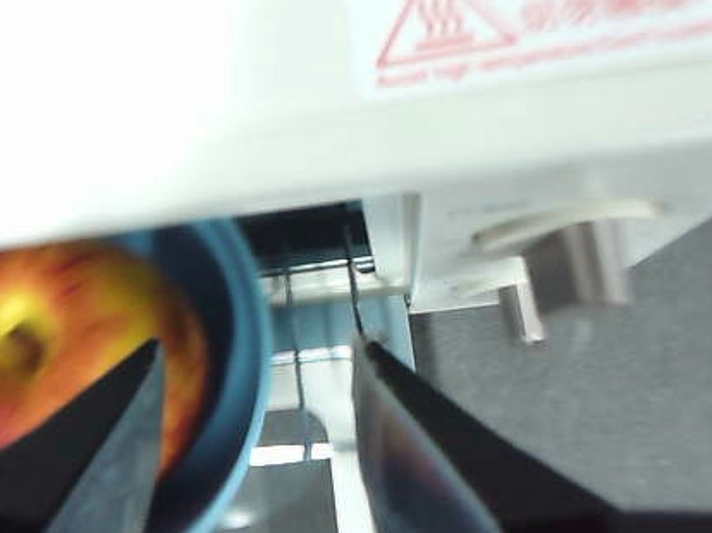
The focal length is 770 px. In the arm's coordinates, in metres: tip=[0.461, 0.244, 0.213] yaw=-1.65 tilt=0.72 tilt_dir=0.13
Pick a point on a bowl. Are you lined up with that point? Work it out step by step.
Bowl: pixel (236, 334)
Spot straight below the gripper: (335, 419)
Error right in the image: about -0.019 m
Error up in the image: about 0.016 m
Image right, in the arm's axes = (cos(yaw), sin(yaw)) = (cos(-1.65), sin(-1.65)) = (-0.079, -0.997)
Image up, in the arm's axes = (-sin(yaw), cos(yaw)) = (0.997, -0.079)
Move = error right * image right + error up * image up = -0.019 * (-0.079, -0.997) + 0.016 * (0.997, -0.079) = (0.017, 0.018) m
New position = tip + move = (0.461, 0.244) + (0.017, 0.018) = (0.478, 0.262) m
Length of the move = sqrt(0.017^2 + 0.018^2) = 0.025 m
Lined up (within 0.02 m)? 0.025 >= 0.02, so no
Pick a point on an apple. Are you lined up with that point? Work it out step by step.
Apple: pixel (30, 349)
Spot straight below the gripper: (335, 419)
Error right in the image: about -0.063 m
Error up in the image: about 0.008 m
Image right, in the arm's axes = (cos(yaw), sin(yaw)) = (cos(-1.65), sin(-1.65)) = (-0.079, -0.997)
Image up, in the arm's axes = (-sin(yaw), cos(yaw)) = (0.997, -0.079)
Move = error right * image right + error up * image up = -0.063 * (-0.079, -0.997) + 0.008 * (0.997, -0.079) = (0.013, 0.062) m
New position = tip + move = (0.461, 0.244) + (0.013, 0.062) = (0.474, 0.306) m
Length of the move = sqrt(0.013^2 + 0.062^2) = 0.063 m
Lined up (within 0.02 m)? 0.063 >= 0.02, so no
